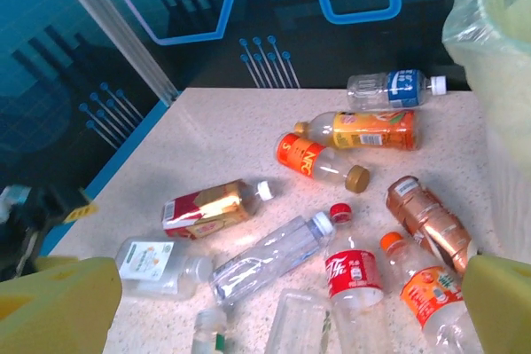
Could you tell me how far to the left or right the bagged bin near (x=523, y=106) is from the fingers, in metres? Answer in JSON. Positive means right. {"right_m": 0.13}
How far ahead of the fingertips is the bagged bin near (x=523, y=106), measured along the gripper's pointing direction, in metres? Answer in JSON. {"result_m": 0.12}
